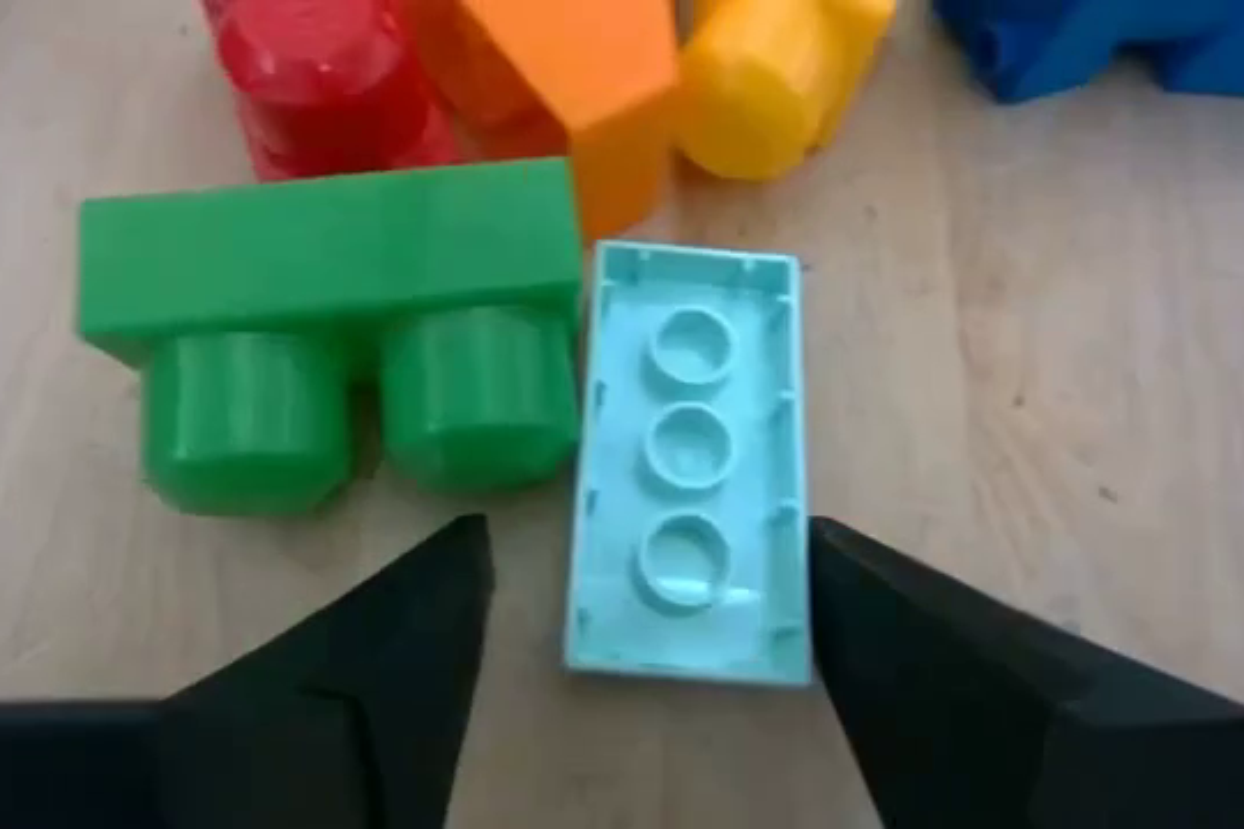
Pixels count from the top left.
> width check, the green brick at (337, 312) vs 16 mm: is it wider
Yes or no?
Yes
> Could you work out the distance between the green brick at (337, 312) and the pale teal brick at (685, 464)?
About 50 mm.
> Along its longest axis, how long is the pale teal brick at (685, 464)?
Estimated 61 mm.
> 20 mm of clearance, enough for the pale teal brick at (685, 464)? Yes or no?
No
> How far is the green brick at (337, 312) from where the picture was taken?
I'd estimate 90 mm.
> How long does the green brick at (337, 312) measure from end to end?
Estimated 58 mm.
